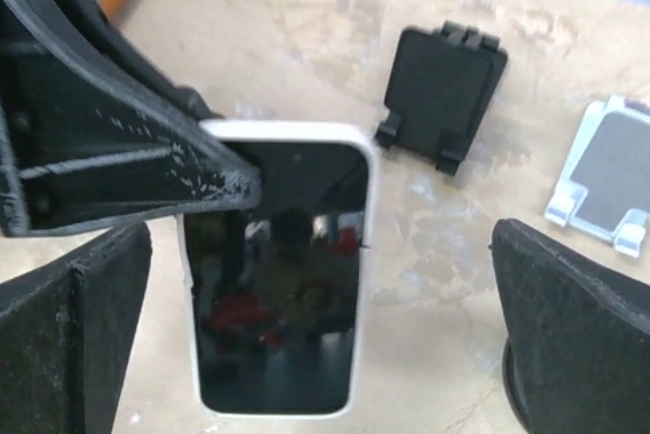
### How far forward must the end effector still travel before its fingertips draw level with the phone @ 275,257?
Around 3.6 cm forward.

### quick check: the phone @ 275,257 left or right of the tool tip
left

